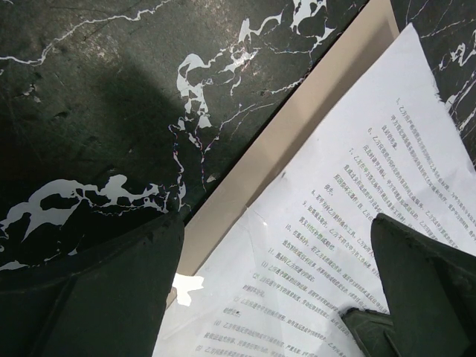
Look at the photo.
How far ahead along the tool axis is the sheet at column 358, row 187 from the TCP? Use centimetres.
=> 6.0 centimetres
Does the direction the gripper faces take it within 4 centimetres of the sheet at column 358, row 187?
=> No
